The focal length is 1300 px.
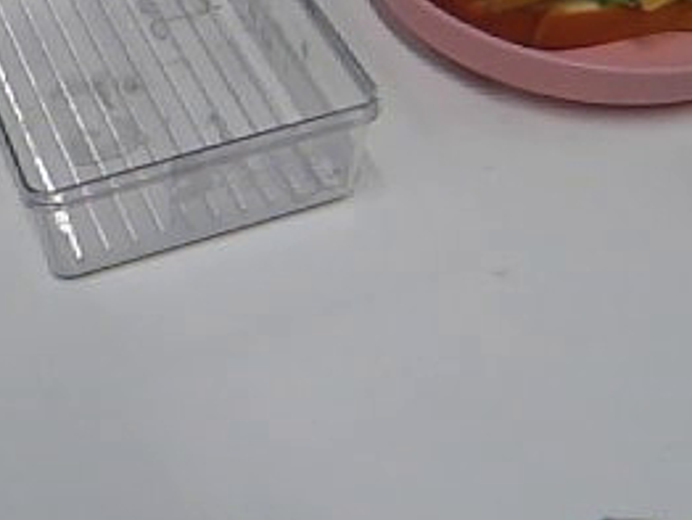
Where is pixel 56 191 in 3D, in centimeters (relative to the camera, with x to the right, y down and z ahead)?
(-9.8, -2.4, 43.7)

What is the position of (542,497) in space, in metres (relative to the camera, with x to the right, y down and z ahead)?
(0.061, 0.075, 0.420)

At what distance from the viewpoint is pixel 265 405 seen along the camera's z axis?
437mm

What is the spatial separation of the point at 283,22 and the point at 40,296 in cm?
15.3

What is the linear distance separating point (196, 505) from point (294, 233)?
12.3cm

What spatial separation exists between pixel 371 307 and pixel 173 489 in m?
0.103

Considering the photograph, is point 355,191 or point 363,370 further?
point 355,191

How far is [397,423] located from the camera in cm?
43.6

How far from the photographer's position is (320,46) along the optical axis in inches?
19.67

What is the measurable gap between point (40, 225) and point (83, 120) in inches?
3.39

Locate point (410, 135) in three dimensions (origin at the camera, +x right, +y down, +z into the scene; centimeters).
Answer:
(2.5, -5.0, 53.0)

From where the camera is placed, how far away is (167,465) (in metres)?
0.418

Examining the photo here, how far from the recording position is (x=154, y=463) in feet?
1.369

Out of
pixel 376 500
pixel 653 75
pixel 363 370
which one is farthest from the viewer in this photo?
pixel 653 75

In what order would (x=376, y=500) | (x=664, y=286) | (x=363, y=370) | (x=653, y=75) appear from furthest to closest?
(x=653, y=75)
(x=664, y=286)
(x=363, y=370)
(x=376, y=500)

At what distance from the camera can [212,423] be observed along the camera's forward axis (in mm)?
430

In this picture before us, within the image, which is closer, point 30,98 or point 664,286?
point 664,286

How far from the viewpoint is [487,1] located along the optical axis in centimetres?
53.7

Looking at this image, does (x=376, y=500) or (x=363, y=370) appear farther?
(x=363, y=370)

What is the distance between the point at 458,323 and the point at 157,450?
11.7 cm

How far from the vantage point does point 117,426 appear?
1.399 feet

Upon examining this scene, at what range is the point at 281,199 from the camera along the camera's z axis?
486mm

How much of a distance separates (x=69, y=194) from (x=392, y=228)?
4.95 inches
